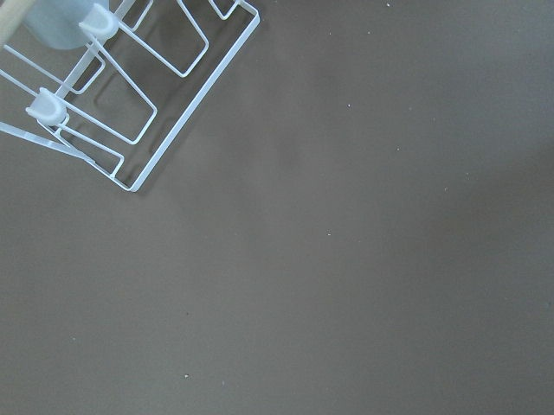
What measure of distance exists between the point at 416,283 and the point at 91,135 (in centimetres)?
36.7

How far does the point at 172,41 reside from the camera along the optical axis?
0.426 meters

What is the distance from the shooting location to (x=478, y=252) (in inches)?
15.21

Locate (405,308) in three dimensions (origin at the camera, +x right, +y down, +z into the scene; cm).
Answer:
(12.4, 9.5, 38.9)

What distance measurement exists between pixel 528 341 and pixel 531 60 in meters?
0.272

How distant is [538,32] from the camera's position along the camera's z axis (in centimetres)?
39.4

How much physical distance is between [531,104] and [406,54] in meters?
0.130

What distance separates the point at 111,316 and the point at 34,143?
20.4 cm

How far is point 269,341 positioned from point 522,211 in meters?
0.275

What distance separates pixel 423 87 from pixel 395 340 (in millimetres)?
250

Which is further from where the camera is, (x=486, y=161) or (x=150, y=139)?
(x=150, y=139)

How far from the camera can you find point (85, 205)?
0.423 meters

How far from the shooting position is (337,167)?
40.3 centimetres

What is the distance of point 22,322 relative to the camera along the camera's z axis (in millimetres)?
421

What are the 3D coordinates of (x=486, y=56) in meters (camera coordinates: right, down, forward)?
(0.206, -0.152, 0.397)

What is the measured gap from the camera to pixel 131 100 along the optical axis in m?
0.426

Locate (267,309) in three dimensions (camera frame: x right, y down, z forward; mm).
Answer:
(-9, 100, 400)

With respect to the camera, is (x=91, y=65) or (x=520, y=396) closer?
(x=520, y=396)

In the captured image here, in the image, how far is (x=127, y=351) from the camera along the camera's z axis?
1.343 ft

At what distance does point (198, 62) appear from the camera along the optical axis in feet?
1.385
